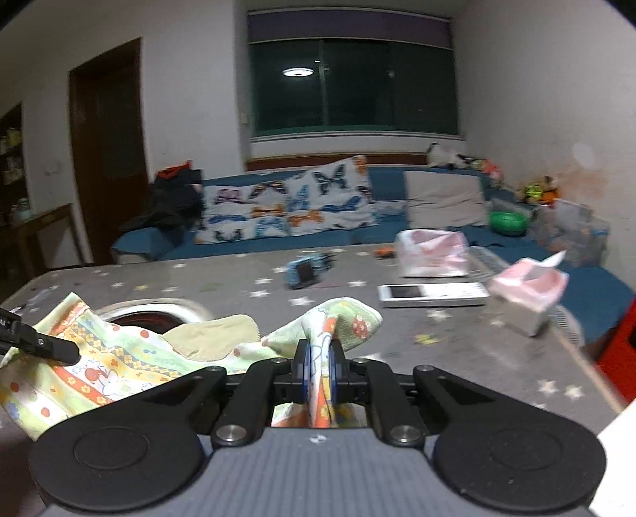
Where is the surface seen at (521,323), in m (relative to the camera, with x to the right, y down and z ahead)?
(0.267, 0.063, 0.318)

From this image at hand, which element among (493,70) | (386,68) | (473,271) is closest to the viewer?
(473,271)

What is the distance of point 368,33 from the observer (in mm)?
2191

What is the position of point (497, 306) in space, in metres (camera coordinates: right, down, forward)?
(0.245, 0.043, 0.350)

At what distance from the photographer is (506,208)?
1.77 metres

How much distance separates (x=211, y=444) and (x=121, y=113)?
2.90 metres

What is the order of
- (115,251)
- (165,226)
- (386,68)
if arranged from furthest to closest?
(386,68) → (165,226) → (115,251)

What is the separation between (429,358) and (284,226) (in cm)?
165.6

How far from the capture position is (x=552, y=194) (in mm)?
1424

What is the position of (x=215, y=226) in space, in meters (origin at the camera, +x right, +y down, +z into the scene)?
(-0.674, -0.323, 1.849)

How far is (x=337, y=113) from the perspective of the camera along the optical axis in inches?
101.39

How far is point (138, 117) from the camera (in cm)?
182.9

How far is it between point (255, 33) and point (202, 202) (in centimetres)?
189.8

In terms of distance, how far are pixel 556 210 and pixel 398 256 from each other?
1.40 meters

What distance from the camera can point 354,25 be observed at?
2146 millimetres

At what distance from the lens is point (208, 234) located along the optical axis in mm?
1818

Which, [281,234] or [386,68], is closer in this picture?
[281,234]

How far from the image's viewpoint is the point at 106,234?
88.66 inches

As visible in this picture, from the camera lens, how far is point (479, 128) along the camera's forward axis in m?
2.23

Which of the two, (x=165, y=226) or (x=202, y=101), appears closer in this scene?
(x=165, y=226)

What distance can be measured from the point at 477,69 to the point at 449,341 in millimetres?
2900

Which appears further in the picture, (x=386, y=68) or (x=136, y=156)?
(x=386, y=68)

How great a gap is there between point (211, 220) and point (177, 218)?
272 millimetres
